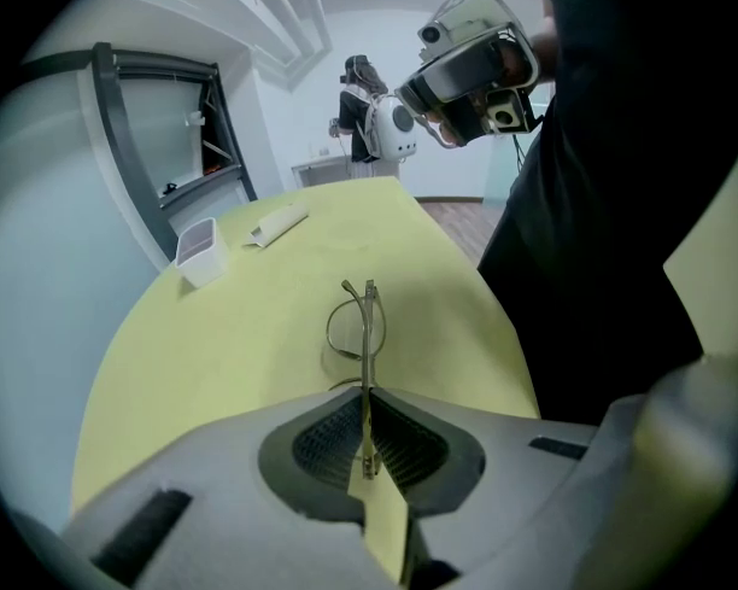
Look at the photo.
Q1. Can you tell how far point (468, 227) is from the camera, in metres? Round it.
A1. Depth: 1.92 m.

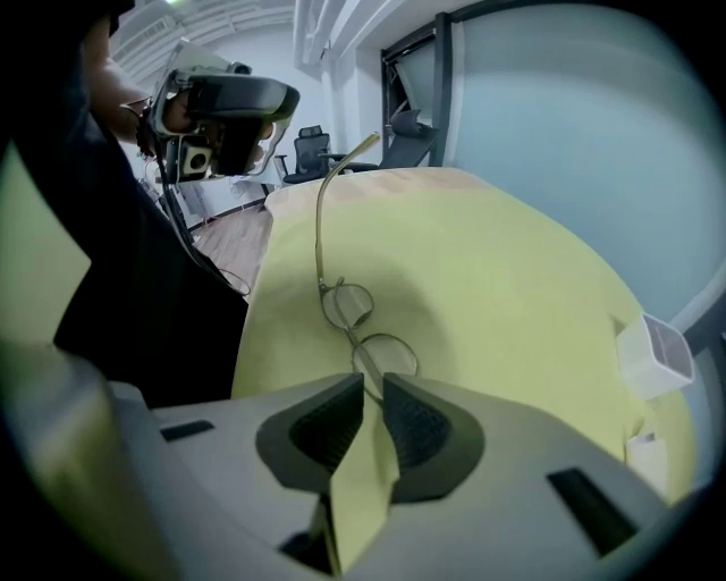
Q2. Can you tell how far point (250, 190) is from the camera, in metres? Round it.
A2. Depth: 1.97 m.

